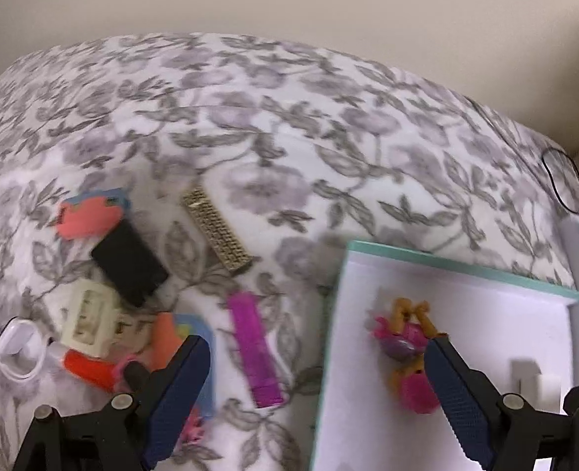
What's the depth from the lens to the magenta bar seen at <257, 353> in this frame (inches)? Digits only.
7.6
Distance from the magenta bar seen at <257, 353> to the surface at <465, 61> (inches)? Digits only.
19.7
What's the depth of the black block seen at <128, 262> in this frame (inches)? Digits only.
7.7
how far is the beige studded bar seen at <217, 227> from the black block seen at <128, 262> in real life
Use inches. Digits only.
2.9
